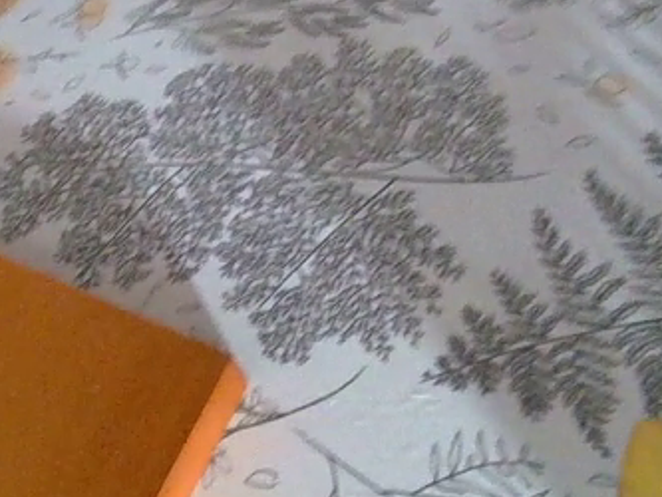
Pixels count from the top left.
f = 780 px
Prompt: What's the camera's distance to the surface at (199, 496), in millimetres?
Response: It's 178 millimetres away.

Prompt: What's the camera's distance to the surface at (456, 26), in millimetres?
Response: It's 242 millimetres away.

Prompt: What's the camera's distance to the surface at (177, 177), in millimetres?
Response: It's 225 millimetres away.

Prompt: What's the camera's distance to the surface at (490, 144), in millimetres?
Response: It's 218 millimetres away.

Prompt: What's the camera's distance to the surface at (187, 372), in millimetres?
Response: It's 175 millimetres away.

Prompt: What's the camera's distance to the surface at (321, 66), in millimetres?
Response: It's 240 millimetres away.

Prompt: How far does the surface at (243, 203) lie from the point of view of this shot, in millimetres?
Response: About 217 millimetres.

